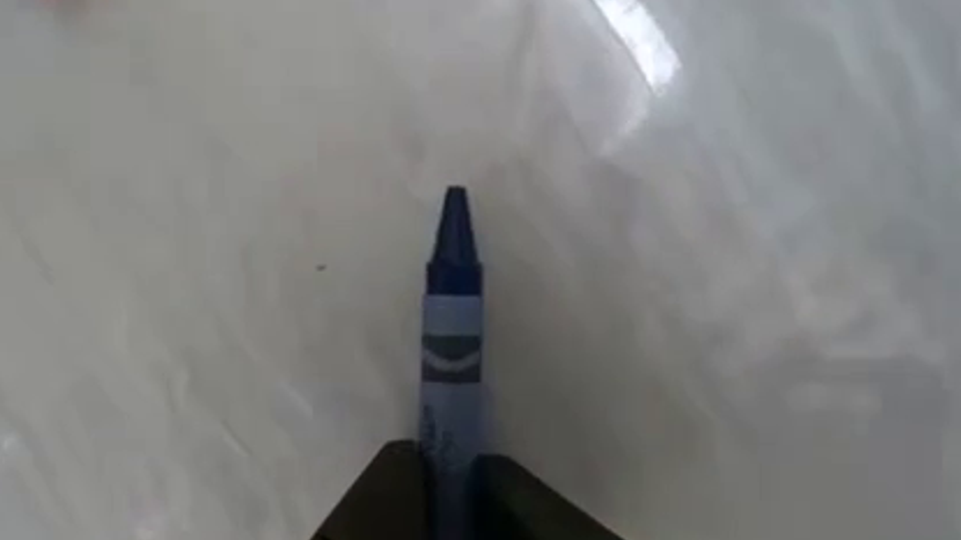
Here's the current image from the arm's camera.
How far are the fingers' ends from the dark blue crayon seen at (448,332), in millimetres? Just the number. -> 26
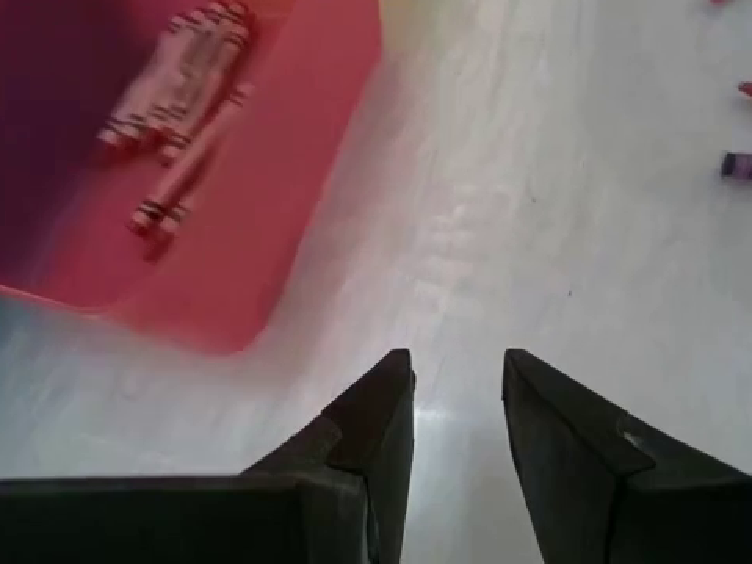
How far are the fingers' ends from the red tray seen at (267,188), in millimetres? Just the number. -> 89
